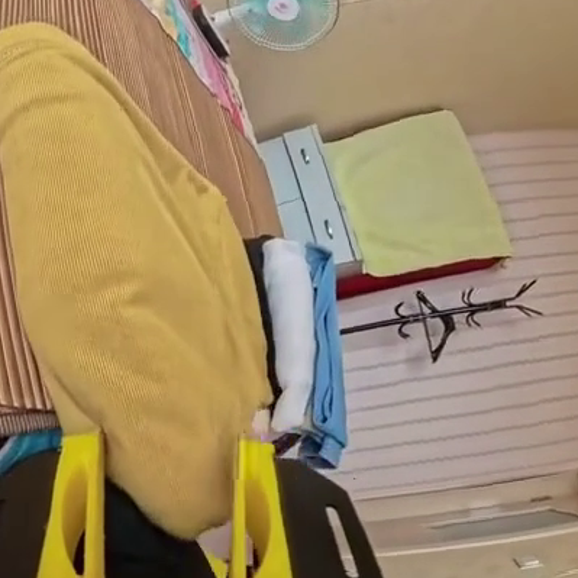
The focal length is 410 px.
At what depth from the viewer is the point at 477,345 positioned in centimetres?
270.3

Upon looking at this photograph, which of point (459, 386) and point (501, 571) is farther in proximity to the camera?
point (459, 386)

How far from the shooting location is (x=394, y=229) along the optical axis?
8.557 ft

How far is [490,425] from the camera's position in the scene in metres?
2.596

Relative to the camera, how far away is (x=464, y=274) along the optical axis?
277.6 cm

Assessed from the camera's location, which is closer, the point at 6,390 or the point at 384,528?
the point at 6,390

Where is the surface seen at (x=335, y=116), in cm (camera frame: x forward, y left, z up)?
(269.1, -33.5, 112.3)

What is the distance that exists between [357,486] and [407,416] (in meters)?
0.594

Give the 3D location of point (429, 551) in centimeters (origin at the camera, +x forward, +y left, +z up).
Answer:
(160.1, -72.3, -111.2)

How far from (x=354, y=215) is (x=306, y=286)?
1953mm

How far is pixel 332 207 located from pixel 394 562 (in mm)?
1930

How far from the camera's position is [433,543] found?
1.717m

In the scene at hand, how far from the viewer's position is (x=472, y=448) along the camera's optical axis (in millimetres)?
2583

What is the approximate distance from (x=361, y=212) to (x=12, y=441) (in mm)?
2591

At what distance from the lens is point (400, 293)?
108.95 inches

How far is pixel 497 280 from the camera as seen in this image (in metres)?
2.765

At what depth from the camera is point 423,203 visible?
2.619m

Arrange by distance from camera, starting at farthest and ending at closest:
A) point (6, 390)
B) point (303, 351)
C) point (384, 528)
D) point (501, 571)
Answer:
1. point (384, 528)
2. point (501, 571)
3. point (303, 351)
4. point (6, 390)

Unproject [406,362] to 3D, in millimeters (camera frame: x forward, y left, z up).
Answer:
(2746, -795, -449)

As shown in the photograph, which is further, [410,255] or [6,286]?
[410,255]

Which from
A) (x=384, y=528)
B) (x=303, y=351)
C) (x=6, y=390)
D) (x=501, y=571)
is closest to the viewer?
(x=6, y=390)

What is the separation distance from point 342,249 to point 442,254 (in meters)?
0.628

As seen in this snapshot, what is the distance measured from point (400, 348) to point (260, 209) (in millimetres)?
1876
